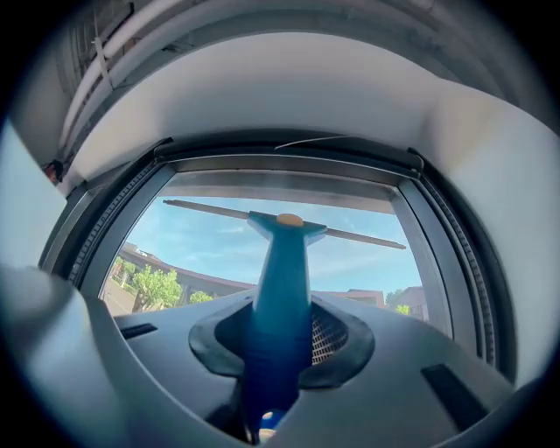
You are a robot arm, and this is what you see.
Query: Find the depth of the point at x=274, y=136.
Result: approximately 274 mm
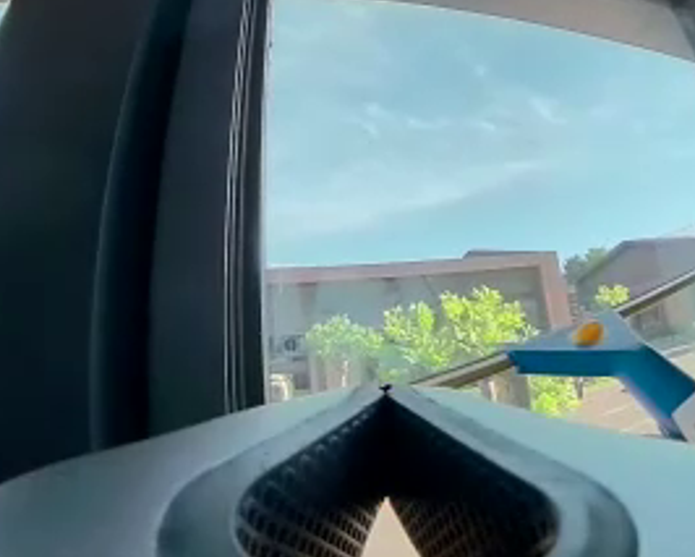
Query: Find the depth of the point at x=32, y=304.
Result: approximately 117 mm
